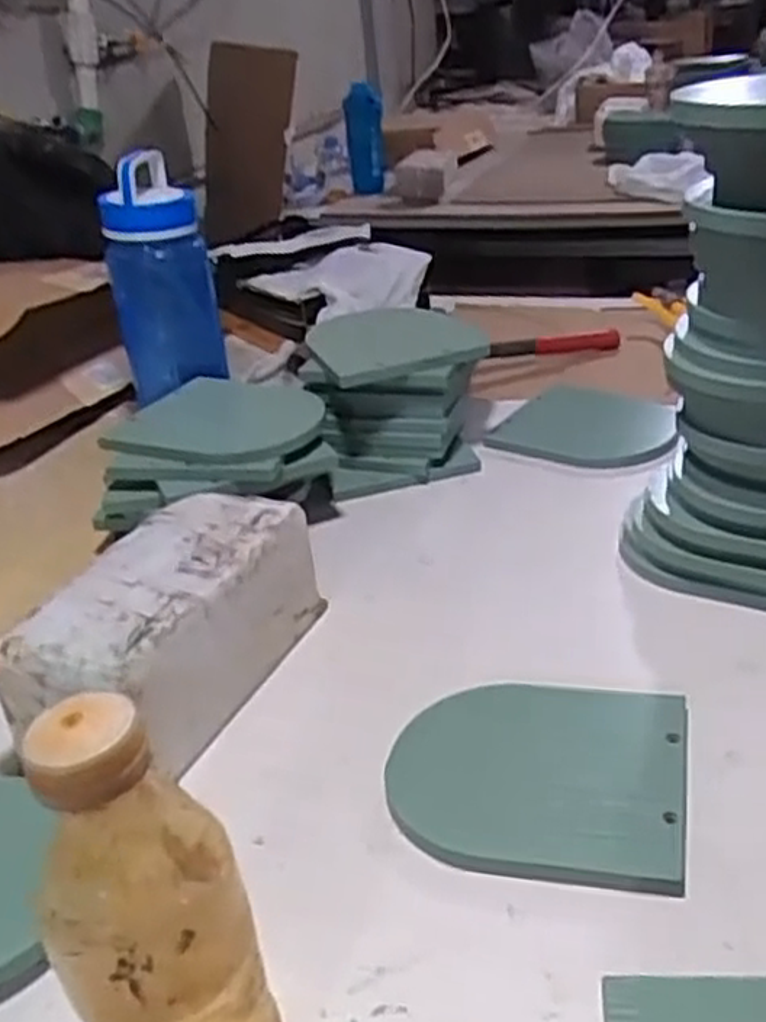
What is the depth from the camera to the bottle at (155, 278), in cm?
103.7
